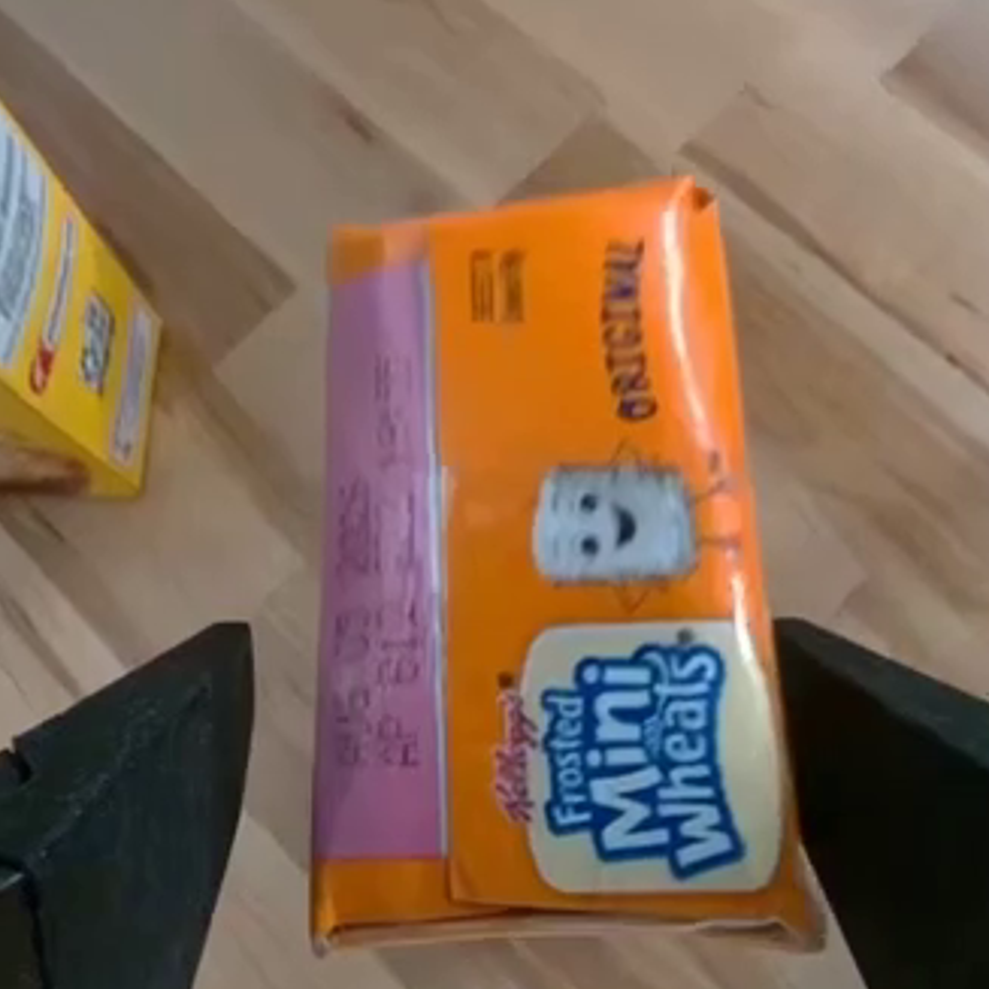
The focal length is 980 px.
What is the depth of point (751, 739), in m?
0.082
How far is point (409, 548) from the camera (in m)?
0.088
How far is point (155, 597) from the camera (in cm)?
21.7
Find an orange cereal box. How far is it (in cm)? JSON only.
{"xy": [542, 579], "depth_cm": 8.6}
